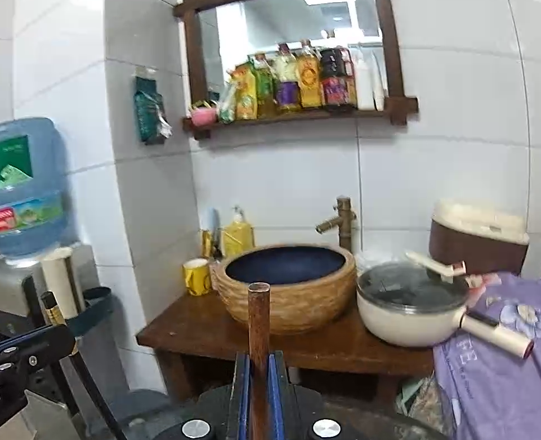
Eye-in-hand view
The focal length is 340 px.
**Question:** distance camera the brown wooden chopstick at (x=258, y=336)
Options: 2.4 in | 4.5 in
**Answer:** 4.5 in

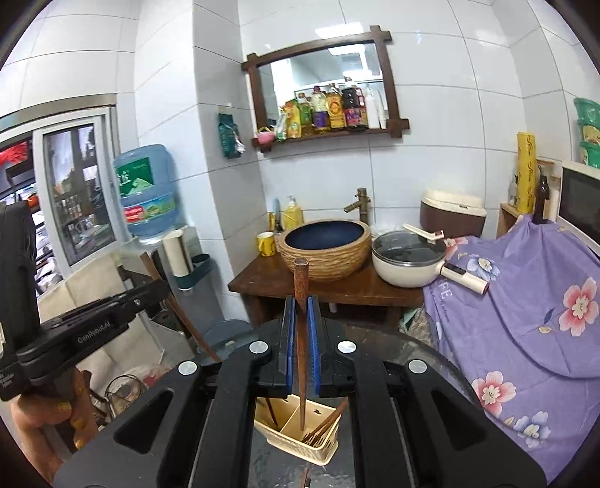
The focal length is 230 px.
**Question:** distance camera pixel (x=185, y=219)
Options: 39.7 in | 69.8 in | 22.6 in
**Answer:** 39.7 in

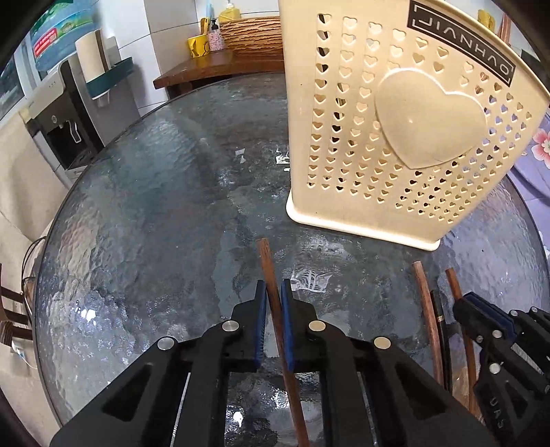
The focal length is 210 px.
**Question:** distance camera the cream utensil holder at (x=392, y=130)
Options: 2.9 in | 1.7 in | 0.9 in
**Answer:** 2.9 in

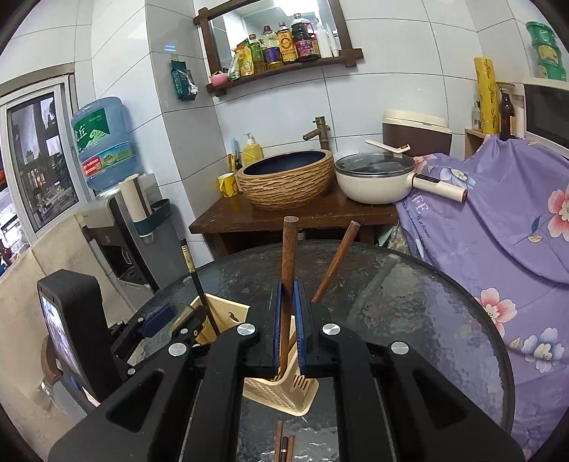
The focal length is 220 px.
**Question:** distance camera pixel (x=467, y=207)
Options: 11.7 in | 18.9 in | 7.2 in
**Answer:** 18.9 in

